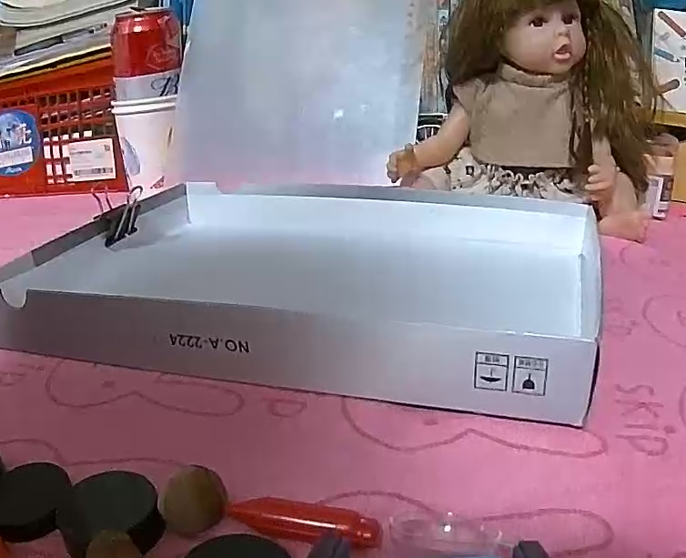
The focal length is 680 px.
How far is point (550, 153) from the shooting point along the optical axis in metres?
0.52

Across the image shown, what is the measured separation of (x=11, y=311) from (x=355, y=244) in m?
0.22

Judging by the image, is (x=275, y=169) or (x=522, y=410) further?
(x=275, y=169)

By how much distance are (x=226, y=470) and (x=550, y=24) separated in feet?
1.36

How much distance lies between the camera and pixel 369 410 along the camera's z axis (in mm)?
253

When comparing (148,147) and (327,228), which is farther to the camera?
(148,147)

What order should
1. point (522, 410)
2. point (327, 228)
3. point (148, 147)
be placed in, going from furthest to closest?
point (148, 147) > point (327, 228) > point (522, 410)

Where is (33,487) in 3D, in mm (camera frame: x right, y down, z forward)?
(-105, 64, 202)

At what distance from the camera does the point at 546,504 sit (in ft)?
0.65

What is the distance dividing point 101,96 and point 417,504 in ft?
1.98

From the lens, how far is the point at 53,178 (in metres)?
0.71

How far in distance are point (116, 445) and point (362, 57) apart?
1.442 ft

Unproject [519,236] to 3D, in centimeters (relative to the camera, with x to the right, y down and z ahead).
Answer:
(11.6, -3.0, 43.8)

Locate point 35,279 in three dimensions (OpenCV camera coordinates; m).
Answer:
(-0.176, -0.005, 0.360)

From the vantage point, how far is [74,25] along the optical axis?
2.103 ft

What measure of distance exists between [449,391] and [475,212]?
223 millimetres

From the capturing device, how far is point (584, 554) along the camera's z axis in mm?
175

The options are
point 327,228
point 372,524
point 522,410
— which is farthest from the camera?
point 327,228

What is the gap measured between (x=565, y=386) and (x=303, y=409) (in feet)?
0.32

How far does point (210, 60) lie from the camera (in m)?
0.60

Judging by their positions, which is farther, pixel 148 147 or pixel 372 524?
pixel 148 147

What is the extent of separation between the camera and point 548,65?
49.1 cm

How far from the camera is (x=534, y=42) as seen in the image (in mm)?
484
